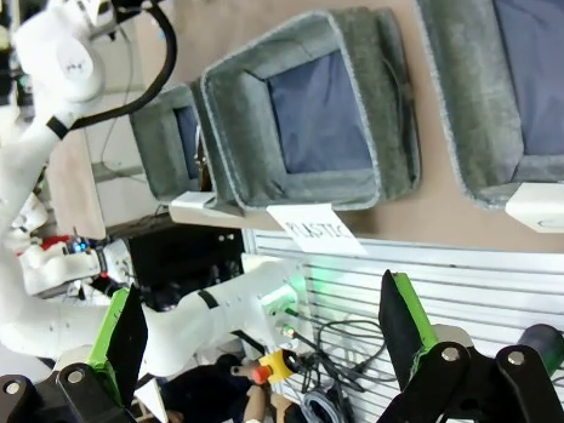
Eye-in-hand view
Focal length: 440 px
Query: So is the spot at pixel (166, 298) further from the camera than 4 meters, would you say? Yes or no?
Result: No.
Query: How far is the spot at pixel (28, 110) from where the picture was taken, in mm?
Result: 5223 millimeters.
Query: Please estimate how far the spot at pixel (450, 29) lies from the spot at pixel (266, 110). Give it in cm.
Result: 35.9 centimeters.
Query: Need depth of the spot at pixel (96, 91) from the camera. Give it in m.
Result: 0.672 meters.
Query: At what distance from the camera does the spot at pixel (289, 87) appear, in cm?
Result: 63.7 centimeters.
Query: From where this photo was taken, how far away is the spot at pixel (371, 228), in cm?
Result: 59.2 centimeters.
